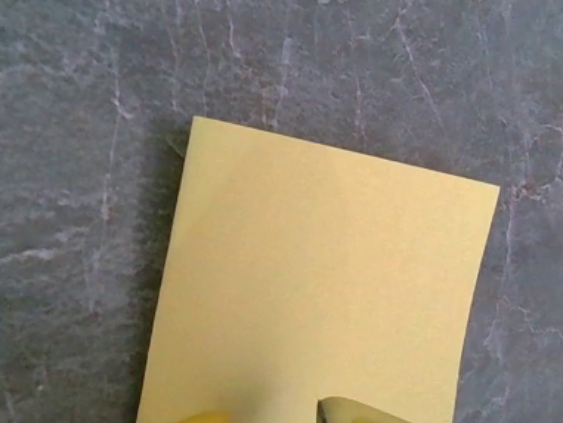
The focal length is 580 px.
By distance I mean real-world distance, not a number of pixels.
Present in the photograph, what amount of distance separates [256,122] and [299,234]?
0.021m

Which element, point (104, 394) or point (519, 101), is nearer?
point (104, 394)

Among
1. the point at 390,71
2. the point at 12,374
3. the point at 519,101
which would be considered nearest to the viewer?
the point at 12,374

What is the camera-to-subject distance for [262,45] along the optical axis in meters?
0.094

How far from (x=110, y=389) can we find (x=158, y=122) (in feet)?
0.125

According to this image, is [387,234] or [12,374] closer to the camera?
[12,374]

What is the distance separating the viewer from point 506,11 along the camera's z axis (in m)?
0.152

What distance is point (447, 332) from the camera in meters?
0.141

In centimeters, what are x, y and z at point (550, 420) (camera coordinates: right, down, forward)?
(9.5, 7.4, 20.5)

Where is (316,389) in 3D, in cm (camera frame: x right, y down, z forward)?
(0.7, 3.4, 11.0)

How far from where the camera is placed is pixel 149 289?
8.3 centimetres

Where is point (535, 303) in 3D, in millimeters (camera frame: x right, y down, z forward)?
(81, 29, 184)

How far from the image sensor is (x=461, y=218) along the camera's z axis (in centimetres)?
14.0

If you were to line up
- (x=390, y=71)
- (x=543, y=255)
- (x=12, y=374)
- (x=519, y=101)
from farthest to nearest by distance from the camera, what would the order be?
1. (x=543, y=255)
2. (x=519, y=101)
3. (x=390, y=71)
4. (x=12, y=374)

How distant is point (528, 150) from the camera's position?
169 mm

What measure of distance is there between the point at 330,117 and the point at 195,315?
4.4 centimetres

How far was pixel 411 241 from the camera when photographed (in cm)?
12.6

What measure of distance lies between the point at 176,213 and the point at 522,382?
14.4 cm

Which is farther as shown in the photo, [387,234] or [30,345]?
[387,234]

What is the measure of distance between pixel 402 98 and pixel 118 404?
0.081 m

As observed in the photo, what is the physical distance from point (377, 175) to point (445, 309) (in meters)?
0.044

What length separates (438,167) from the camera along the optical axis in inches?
5.33

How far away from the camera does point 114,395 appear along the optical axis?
0.081m
